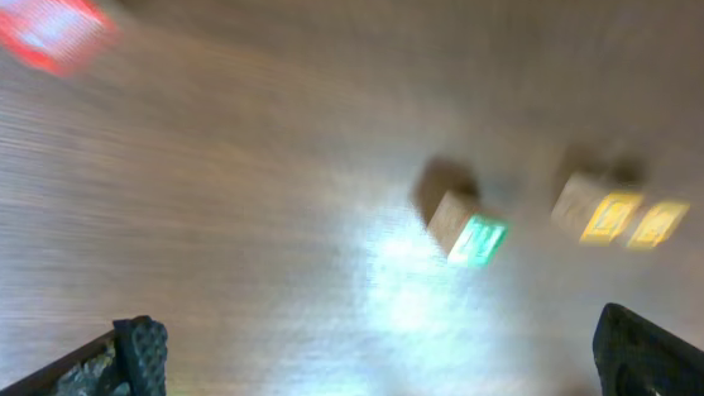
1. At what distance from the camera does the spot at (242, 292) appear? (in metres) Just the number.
0.252
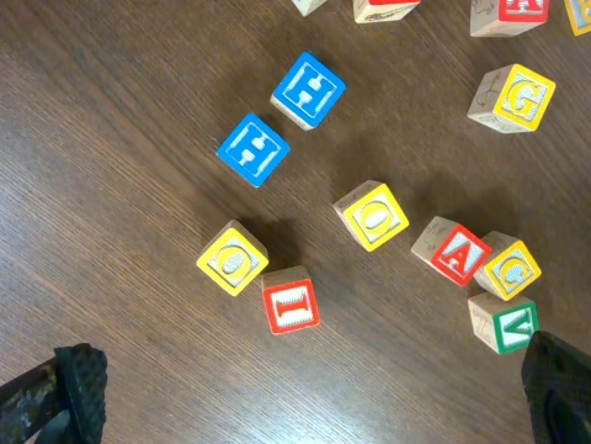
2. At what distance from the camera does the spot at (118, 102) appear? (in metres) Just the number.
0.239
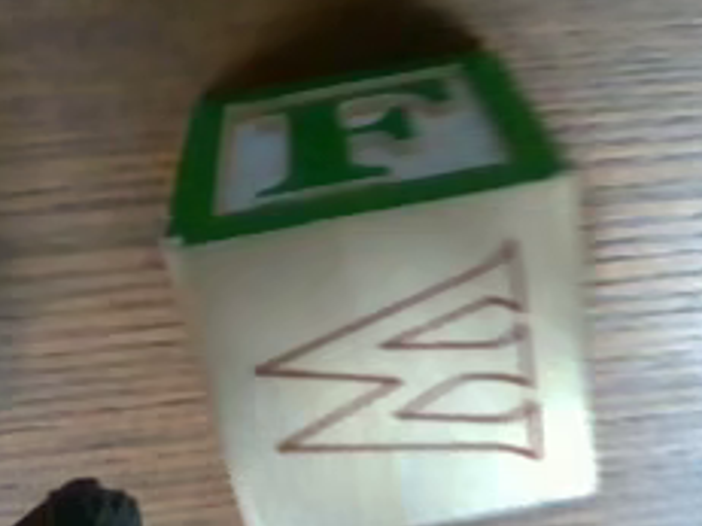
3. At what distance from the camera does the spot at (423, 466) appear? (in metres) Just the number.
0.080
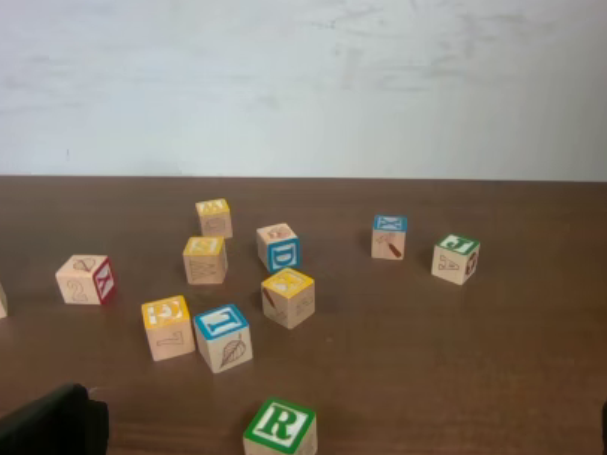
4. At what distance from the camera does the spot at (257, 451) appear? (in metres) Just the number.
0.253
